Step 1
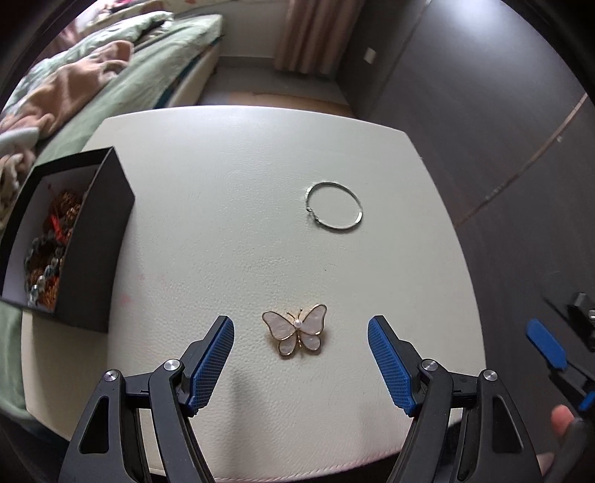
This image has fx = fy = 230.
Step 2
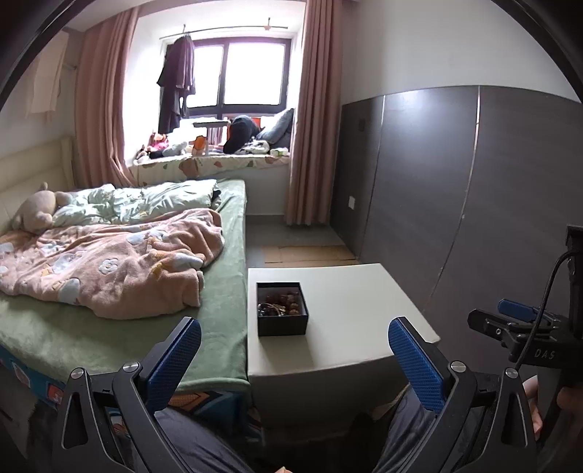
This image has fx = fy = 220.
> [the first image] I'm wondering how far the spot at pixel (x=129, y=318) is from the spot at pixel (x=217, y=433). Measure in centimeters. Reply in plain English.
The vector from the spot at pixel (x=217, y=433) to the spot at pixel (x=129, y=318) has a length of 9.4 centimeters.
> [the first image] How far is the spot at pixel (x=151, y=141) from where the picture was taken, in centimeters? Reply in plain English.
Along the camera's viewing axis, the spot at pixel (x=151, y=141) is 18.3 centimeters out.
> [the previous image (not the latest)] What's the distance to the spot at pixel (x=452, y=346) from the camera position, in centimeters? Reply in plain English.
Along the camera's viewing axis, the spot at pixel (x=452, y=346) is 15.7 centimeters out.
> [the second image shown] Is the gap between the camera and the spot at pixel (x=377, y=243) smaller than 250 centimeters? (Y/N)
Y
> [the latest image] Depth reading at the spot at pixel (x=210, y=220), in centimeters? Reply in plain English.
In camera coordinates, the spot at pixel (x=210, y=220) has a depth of 85.7 centimeters.
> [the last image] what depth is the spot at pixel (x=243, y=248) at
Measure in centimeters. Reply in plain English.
The distance between the lens and the spot at pixel (x=243, y=248) is 83.1 centimeters.
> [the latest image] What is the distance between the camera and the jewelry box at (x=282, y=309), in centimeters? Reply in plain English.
The jewelry box at (x=282, y=309) sits 48.7 centimeters from the camera.
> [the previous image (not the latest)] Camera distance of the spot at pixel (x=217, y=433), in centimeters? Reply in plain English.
Looking through the camera, the spot at pixel (x=217, y=433) is about 10.3 centimeters away.
